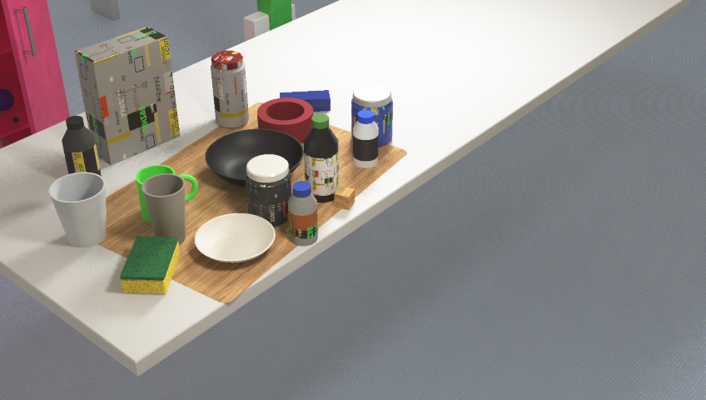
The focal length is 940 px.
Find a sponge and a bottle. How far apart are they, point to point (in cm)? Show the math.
Sponge: pixel (150, 265), depth ≈ 146.4 cm
Bottle: pixel (302, 215), depth ≈ 152.6 cm
Offset across the image ≈ 24.7 cm
Depth offset = 152.6 − 146.4 = 6.2 cm
Straight-line distance = √(offset across the image² + depth offset²) = √(24.7² + 6.2²) = 25.5 cm
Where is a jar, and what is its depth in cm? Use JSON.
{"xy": [376, 104], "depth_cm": 176.7}
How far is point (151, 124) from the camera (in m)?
1.801
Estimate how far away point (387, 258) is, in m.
2.660
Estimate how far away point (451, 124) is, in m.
1.897
